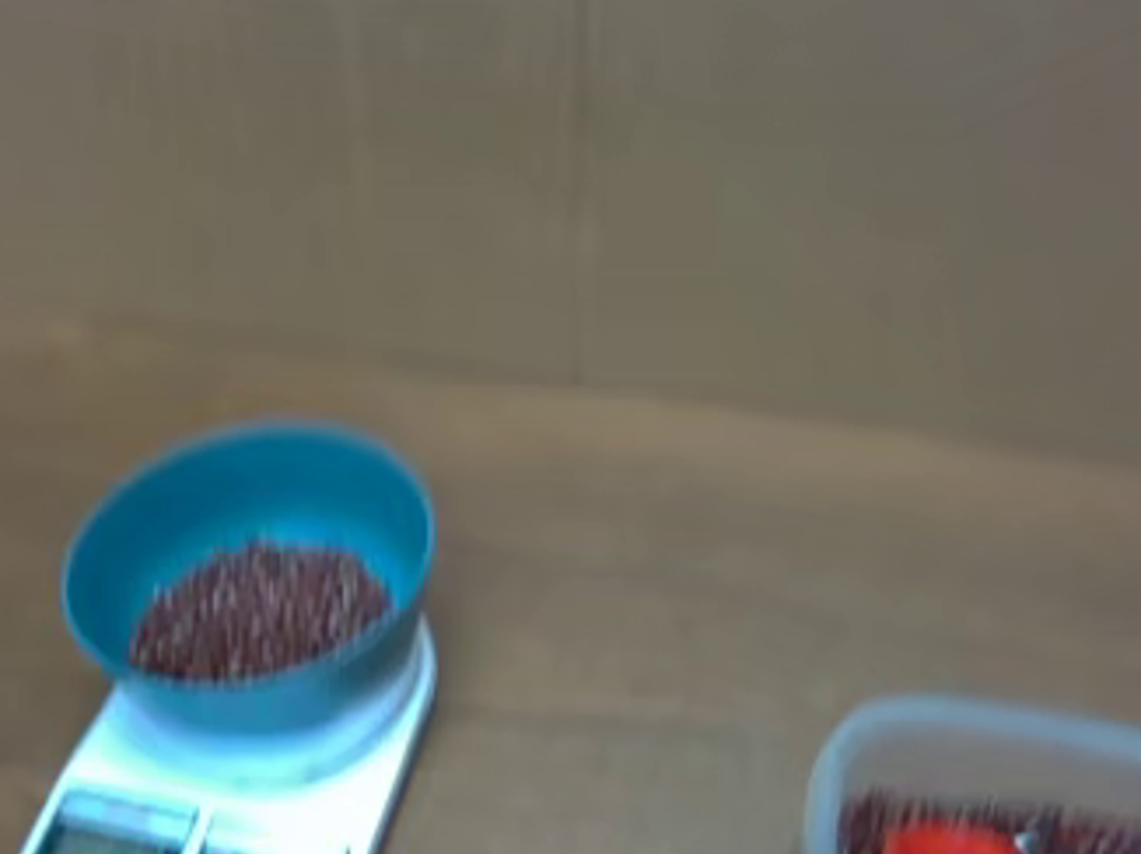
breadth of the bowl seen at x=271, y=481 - 16.4 cm
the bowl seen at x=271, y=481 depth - 57.8 cm
